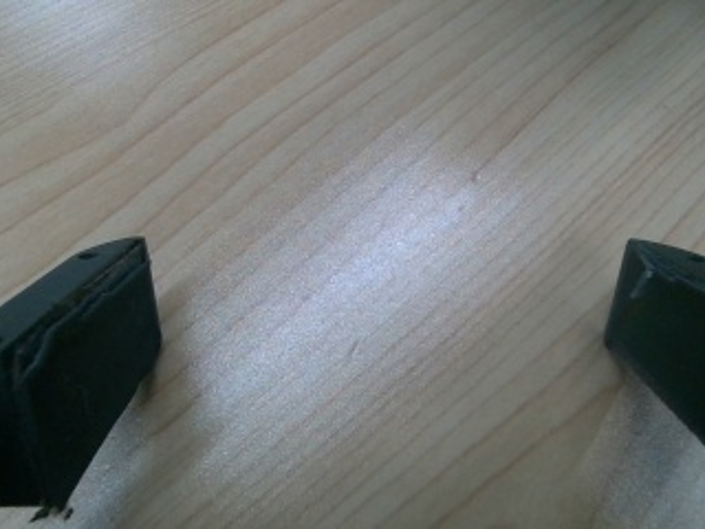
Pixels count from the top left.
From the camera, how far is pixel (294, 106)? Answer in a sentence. From where the picture was taken, pixel (294, 106) is about 4.8 inches away.
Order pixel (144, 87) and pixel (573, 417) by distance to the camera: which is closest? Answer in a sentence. Looking at pixel (144, 87) and pixel (573, 417), the camera sits closer to pixel (573, 417).
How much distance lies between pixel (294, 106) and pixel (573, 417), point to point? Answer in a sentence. A straight line from pixel (294, 106) to pixel (573, 417) would be 3.8 inches long.
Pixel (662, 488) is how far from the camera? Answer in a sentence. From where the picture was taken, pixel (662, 488) is about 3.5 inches away.
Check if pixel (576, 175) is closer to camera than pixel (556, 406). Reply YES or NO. NO
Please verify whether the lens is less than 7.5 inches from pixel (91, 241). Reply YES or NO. YES
